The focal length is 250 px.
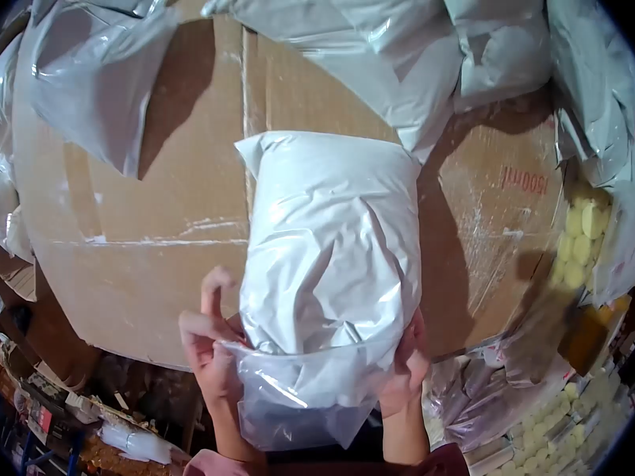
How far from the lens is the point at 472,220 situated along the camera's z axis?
0.833ft

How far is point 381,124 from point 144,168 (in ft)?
0.766

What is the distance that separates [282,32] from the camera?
131 mm

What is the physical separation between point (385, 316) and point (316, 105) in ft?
0.580

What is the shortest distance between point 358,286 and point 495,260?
0.904 ft

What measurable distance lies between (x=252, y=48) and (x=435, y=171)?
210 mm

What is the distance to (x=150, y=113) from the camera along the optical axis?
16.6 cm

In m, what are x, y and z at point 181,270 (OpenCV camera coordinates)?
(-0.147, 0.036, 0.234)

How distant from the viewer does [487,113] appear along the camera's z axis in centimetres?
19.6

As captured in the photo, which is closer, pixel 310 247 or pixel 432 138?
pixel 310 247

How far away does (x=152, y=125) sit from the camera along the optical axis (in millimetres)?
172

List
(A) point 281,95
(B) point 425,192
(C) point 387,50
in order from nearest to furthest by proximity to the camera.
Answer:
(C) point 387,50, (A) point 281,95, (B) point 425,192

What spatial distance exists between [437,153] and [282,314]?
208 mm

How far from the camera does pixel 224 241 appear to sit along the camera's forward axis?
233mm

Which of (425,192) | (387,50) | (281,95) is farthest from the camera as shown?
(425,192)

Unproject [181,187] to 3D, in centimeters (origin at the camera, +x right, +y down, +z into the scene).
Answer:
(-13.0, -4.8, 20.5)

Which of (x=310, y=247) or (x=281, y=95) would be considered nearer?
(x=310, y=247)

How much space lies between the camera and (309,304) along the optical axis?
149 millimetres

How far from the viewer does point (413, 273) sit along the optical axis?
0.163m

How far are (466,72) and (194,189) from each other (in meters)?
0.270

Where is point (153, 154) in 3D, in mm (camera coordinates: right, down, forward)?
(-156, -80, 185)

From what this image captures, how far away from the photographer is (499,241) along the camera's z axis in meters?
0.274
